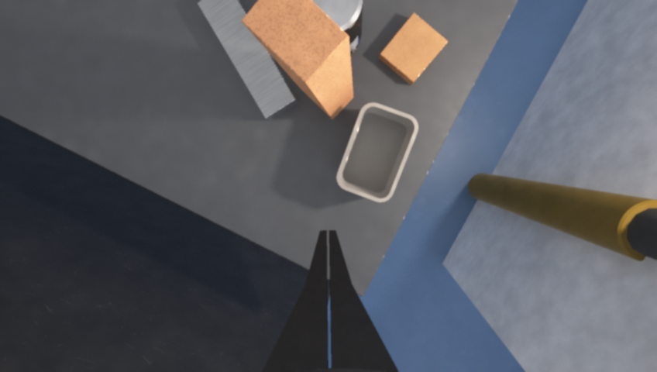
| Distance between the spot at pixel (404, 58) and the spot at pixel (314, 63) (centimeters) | 26.1 |
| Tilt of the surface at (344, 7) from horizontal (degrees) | 0 |
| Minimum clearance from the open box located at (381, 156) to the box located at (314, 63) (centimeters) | 2.7 |
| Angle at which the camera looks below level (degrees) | 82 |
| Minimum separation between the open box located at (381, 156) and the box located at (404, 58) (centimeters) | 5.2 |
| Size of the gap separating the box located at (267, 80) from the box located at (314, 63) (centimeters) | 1.3 |
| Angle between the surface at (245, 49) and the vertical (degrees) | 90 |
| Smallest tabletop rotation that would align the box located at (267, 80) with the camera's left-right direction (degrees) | 59 |
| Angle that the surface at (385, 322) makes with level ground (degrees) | 0 |
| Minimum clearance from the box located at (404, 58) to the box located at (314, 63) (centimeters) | 6.6 |
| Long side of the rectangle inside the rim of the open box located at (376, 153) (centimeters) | 11.1 |
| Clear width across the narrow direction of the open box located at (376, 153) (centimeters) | 6.9 |
